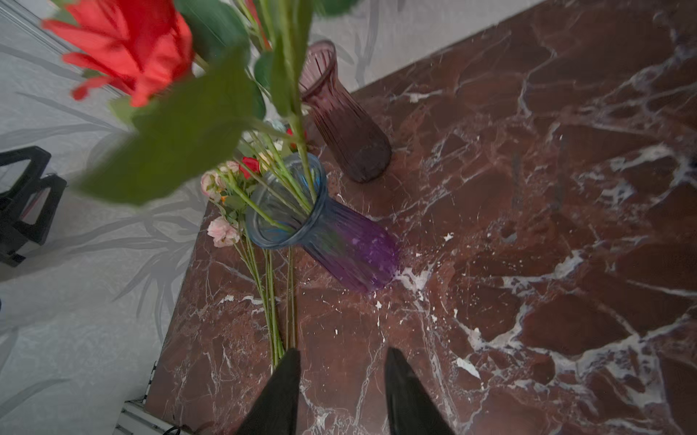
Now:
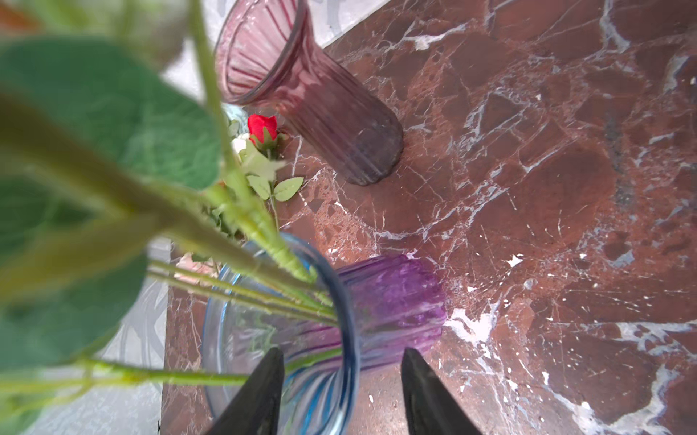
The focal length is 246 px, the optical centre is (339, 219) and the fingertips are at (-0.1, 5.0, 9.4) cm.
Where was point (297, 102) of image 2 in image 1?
[323, 111]
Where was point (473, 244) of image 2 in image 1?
[424, 225]
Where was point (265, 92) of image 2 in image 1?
[306, 98]
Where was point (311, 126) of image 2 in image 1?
[330, 131]
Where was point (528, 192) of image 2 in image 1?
[463, 194]
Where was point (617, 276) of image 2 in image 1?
[506, 248]
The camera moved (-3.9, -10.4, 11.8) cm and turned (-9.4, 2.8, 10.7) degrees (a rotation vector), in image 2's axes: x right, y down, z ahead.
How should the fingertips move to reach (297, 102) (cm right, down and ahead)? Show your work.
Same point in image 1: (323, 111)
Lens distortion: small, but non-square pixels can throw off triangulation
Estimated depth ~ 20.5 cm
Right of the camera ~ -3.5 cm
Down from the camera ~ -9.2 cm
From the fingertips = (right, down, depth) - fingertips = (-3.5, -9.2, 20.5) - (-0.1, 5.0, 9.4) = (-3.4, -14.2, 11.1) cm
Between the fingers? no
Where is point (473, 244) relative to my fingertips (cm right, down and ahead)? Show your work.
Same point in image 1: (424, 225)
Lens distortion: small
Corrected for the turn = (424, 225) rotated by (9.4, -2.8, -10.7) degrees = (408, 170)
Parallax in y = 170 - 244 = -74 px
Pixels from centre = 170 - 219 = -49 px
Depth = (focal length * move down - pixels from centre * move ahead) / parallax = (246 * (-10.4) - (-49) * 11.8) / (-74) = (-2558.4 - (-578.2)) / (-74) = -1980.2 / (-74) = 26.8 cm
Right of the camera ~ 14.7 cm
Down from the camera ~ 2.6 cm
From the fingertips = (right, down, depth) - fingertips = (14.7, 2.6, 26.8) - (-0.1, 5.0, 9.4) = (14.8, -2.4, 17.4) cm
Between the fingers? no
